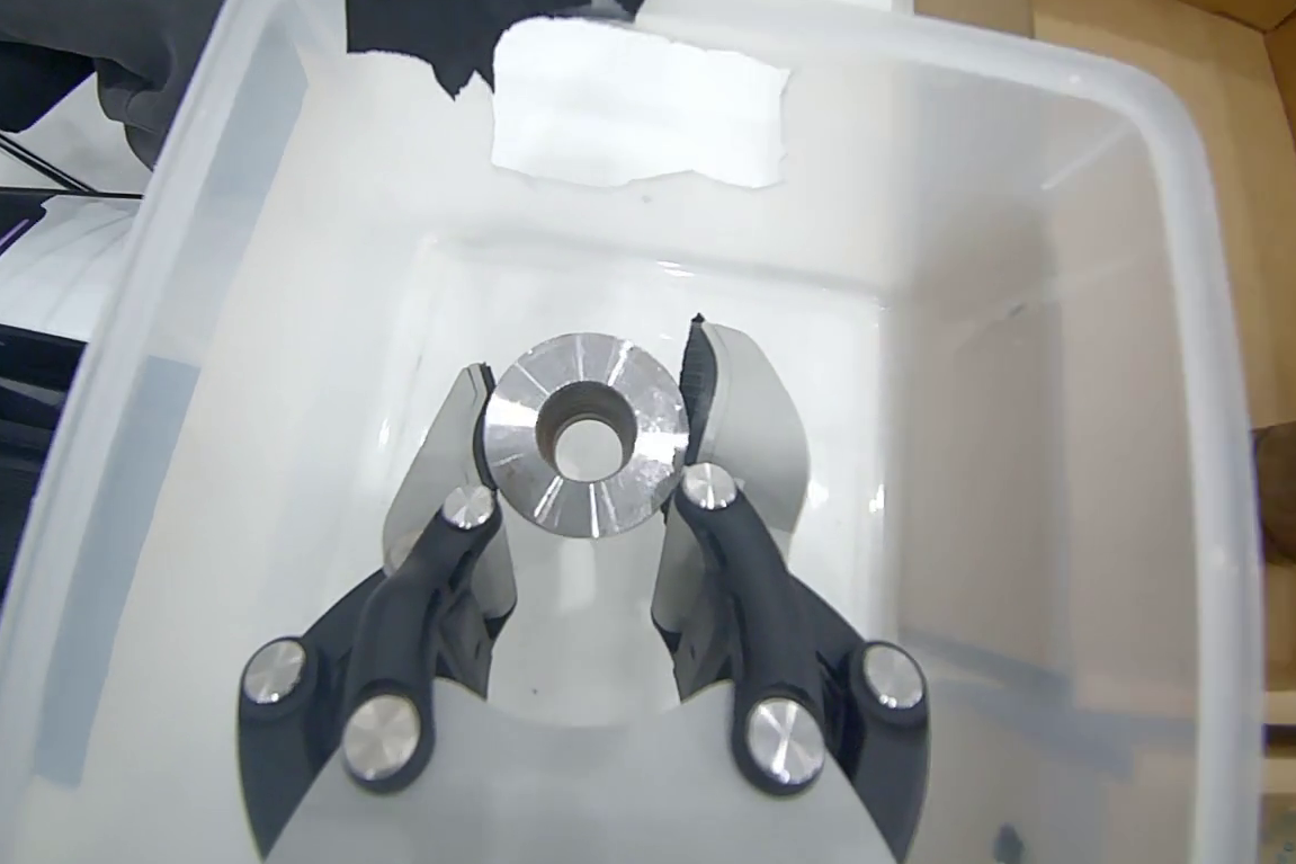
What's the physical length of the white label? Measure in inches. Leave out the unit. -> 2.8
